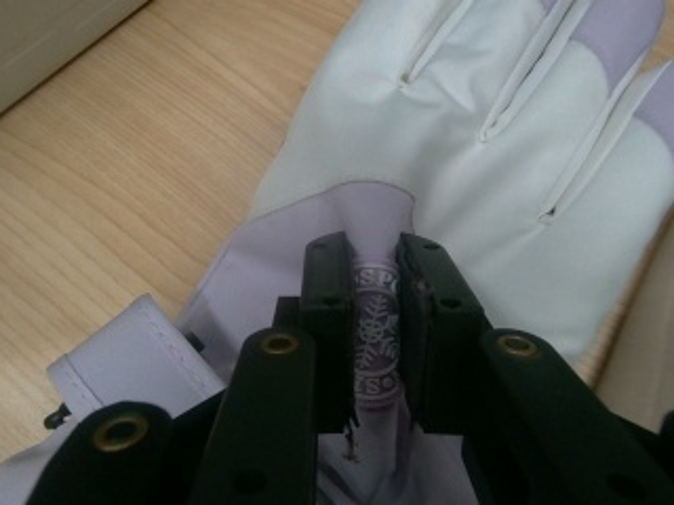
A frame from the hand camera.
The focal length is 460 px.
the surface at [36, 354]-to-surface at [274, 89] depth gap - 5.2cm.
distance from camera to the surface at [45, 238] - 19.2cm.
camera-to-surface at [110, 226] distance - 19.5cm.
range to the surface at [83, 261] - 18.8cm.
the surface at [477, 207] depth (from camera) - 17.6cm.
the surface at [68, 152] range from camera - 20.9cm.
